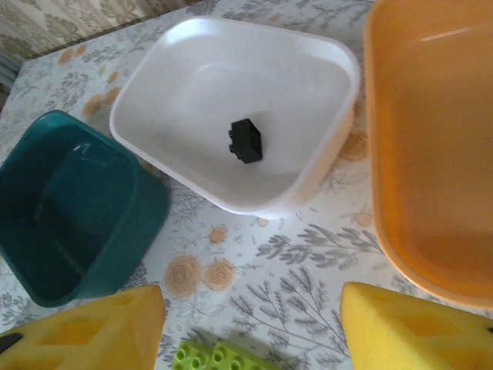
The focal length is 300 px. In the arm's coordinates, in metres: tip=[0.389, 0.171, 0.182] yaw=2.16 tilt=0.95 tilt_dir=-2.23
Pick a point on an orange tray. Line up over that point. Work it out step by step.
Orange tray: at (428, 48)
Spot straight below the gripper: (338, 313)
Gap right in the image: about 0.113 m
Gap up in the image: about 0.217 m
Image right, in the arm's axes = (cos(yaw), sin(yaw)) = (cos(2.16), sin(2.16)) = (-0.556, 0.831)
Image up, in the arm's axes = (-sin(yaw), cos(yaw)) = (-0.831, -0.556)
Move = gap right * image right + gap up * image up = 0.113 * (-0.556, 0.831) + 0.217 * (-0.831, -0.556) = (-0.243, -0.027) m
New position = tip + move = (0.389, 0.171) + (-0.243, -0.027) = (0.146, 0.144) m
Distance to move = sqrt((-0.243)^2 + (-0.027)^2) = 0.244 m
Lined up to begin with (within 0.02 m)? 0.244 >= 0.02, so no
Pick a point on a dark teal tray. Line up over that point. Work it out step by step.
Dark teal tray: at (85, 212)
Spot straight below the gripper: (338, 313)
Gap right in the image: about -0.299 m
Gap up in the image: about 0.127 m
Image right, in the arm's axes = (cos(yaw), sin(yaw)) = (cos(2.16), sin(2.16)) = (-0.556, 0.831)
Image up, in the arm's axes = (-sin(yaw), cos(yaw)) = (-0.831, -0.556)
Move = gap right * image right + gap up * image up = -0.299 * (-0.556, 0.831) + 0.127 * (-0.831, -0.556) = (0.061, -0.319) m
New position = tip + move = (0.389, 0.171) + (0.061, -0.319) = (0.450, -0.148) m
Distance to move = sqrt(0.061^2 + (-0.319)^2) = 0.325 m
Lined up to begin with (within 0.02 m)? 0.325 >= 0.02, so no
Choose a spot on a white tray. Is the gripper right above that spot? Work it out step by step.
White tray: at (212, 73)
Spot straight below the gripper: (338, 313)
Gap right in the image: about -0.111 m
Gap up in the image: about 0.278 m
Image right, in the arm's axes = (cos(yaw), sin(yaw)) = (cos(2.16), sin(2.16)) = (-0.556, 0.831)
Image up, in the arm's axes = (-sin(yaw), cos(yaw)) = (-0.831, -0.556)
Move = gap right * image right + gap up * image up = -0.111 * (-0.556, 0.831) + 0.278 * (-0.831, -0.556) = (-0.169, -0.247) m
New position = tip + move = (0.389, 0.171) + (-0.169, -0.247) = (0.220, -0.076) m
Distance to move = sqrt((-0.169)^2 + (-0.247)^2) = 0.299 m
Lined up (within 0.02 m)? 0.299 >= 0.02, so no
